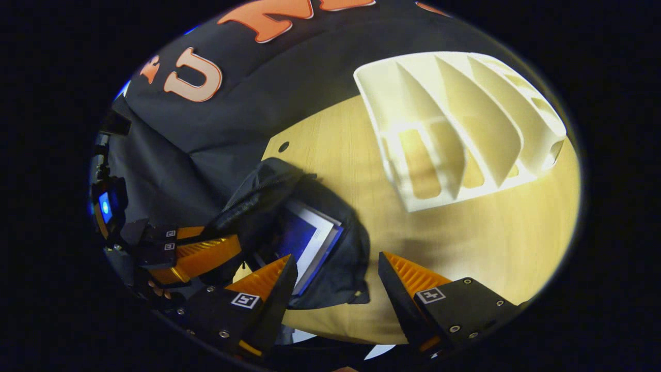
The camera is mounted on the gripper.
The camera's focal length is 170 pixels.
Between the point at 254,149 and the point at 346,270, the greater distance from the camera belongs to the point at 254,149.
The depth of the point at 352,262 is 9.0 inches.
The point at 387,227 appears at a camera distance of 9.7 inches.
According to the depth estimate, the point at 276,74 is 14.1 inches from the camera.
